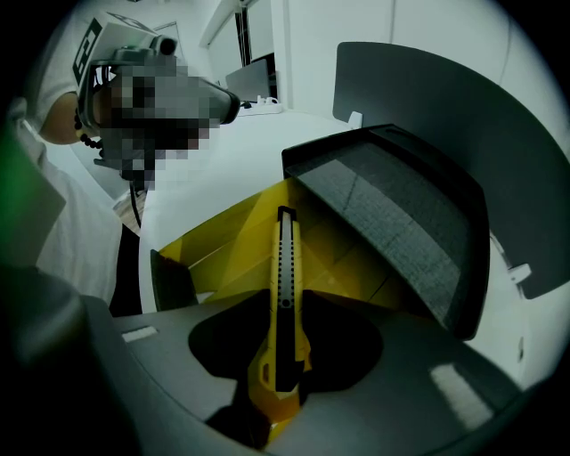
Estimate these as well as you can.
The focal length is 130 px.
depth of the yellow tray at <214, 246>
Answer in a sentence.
The yellow tray at <214, 246> appears at a camera distance of 14.2 centimetres.
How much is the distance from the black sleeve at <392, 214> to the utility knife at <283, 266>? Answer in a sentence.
The utility knife at <283, 266> lies at a distance from the black sleeve at <392, 214> of about 9.7 centimetres.
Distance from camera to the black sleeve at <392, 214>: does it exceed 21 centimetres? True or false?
false
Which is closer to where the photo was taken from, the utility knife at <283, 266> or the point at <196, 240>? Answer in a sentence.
Of the utility knife at <283, 266> and the point at <196, 240>, the shallower in depth is the utility knife at <283, 266>.
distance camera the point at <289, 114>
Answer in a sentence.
From where the picture was taken, the point at <289, 114> is about 45.1 centimetres away.
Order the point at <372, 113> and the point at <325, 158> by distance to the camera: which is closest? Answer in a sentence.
Between the point at <325, 158> and the point at <372, 113>, the nearer to the camera turns out to be the point at <325, 158>.
